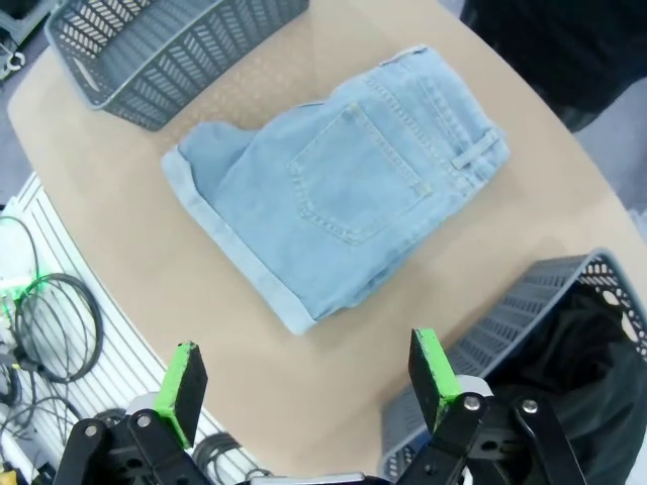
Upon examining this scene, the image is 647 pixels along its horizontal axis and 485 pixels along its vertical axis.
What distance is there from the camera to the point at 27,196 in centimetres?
59.9

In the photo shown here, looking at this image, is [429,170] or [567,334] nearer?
[567,334]

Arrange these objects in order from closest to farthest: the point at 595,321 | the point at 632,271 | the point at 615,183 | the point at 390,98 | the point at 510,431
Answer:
the point at 510,431
the point at 595,321
the point at 390,98
the point at 632,271
the point at 615,183

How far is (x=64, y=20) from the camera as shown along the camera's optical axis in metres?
0.335

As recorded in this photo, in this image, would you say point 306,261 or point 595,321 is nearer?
point 595,321

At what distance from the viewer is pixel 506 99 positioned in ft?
1.311

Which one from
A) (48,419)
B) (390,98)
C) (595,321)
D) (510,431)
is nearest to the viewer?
(510,431)

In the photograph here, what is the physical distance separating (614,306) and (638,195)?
1.474m

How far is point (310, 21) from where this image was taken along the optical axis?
1.371ft

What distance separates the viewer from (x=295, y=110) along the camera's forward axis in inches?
15.40

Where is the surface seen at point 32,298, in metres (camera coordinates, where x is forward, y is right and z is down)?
(0.582, -0.596, 0.097)

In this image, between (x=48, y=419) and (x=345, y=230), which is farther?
(x=48, y=419)

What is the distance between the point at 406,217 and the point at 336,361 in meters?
0.183

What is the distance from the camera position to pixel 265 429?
42.2cm

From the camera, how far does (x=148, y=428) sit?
0.086 metres

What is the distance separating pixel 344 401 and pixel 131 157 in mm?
415

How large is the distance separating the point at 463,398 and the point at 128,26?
0.616m

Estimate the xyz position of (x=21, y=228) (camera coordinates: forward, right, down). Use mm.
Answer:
(589, -638, -48)

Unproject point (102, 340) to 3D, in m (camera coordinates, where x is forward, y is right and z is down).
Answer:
(0.587, -0.411, 0.165)

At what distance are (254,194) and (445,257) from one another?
0.747 ft

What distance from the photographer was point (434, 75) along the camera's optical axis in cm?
34.7

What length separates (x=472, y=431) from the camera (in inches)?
3.22

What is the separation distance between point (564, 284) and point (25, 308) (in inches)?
35.15
